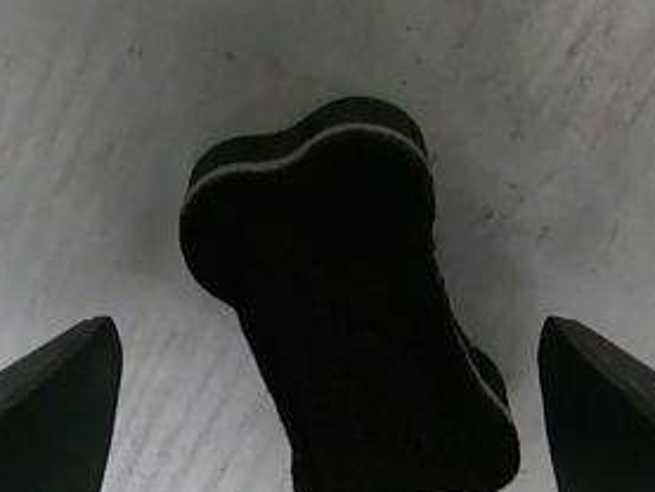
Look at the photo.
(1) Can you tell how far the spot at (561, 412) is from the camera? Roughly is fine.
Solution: ~5 inches
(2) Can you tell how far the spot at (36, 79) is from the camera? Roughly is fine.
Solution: ~6 inches
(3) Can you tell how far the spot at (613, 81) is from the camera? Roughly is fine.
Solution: ~6 inches
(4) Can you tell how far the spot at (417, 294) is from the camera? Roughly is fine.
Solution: ~5 inches
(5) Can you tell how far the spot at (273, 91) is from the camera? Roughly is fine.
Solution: ~6 inches
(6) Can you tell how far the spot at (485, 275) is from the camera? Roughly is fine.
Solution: ~6 inches
